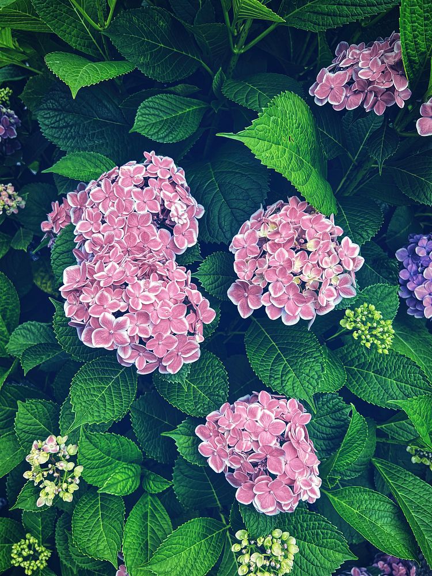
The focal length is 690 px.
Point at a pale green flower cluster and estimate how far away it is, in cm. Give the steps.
Position in the image: (53, 469)
Edges: (50, 435), (50, 505)
Size in the image = 505 − 435 = 70 px
True size ≈ 9.2 cm
Depth = focal length × true size / size in the image = 690 × 9.2 / 70 = 90.7 cm
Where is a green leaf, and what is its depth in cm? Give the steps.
Position in the image: (291, 147)
Edges: (266, 107), (332, 213)
Size in the image = √((332 − 266)² + (213 − 107)²) = 125 px
True size ≈ 15.0 cm
Depth = focal length × true size / size in the image = 690 × 15.0 / 125 = 82.8 cm
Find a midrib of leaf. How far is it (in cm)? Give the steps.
Position in the image: (282, 356)
Edges: (253, 317), (309, 397)
Size in the image = √((309 − 253)² + (397 − 317)²) = 98 px
True size ≈ 12.2 cm
Depth = focal length × true size / size in the image = 690 × 12.2 / 98 = 85.9 cm
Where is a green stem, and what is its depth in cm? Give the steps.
Position in the image: (239, 47)
Edges: (228, 77), (250, 18)
Size in the image = √((250 − 228)² + (77 − 18)²) = 63 px
True size ≈ 8.4 cm
Depth = focal length × true size / size in the image = 690 × 8.4 / 63 = 92.0 cm
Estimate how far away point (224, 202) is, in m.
0.933
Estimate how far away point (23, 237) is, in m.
1.026
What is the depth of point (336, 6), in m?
0.857
